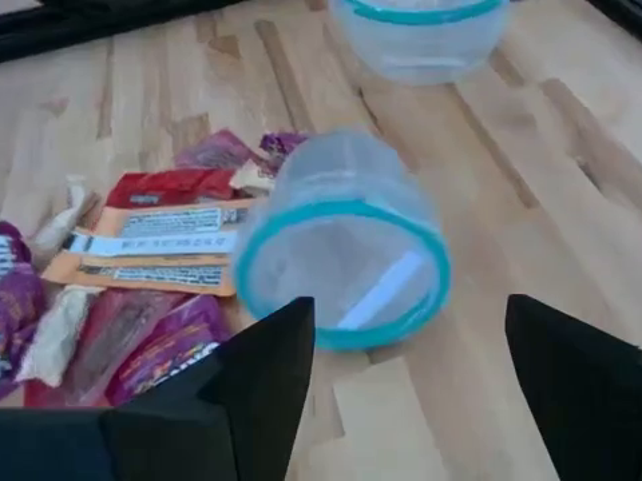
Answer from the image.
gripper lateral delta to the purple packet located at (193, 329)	Left by 12.1 cm.
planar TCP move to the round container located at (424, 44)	Right by 3.4 cm, up by 8.3 cm.
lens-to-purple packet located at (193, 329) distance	26.8 cm.
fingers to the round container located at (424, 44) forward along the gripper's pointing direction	29.3 cm.
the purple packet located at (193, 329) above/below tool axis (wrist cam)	Down by 8.9 cm.
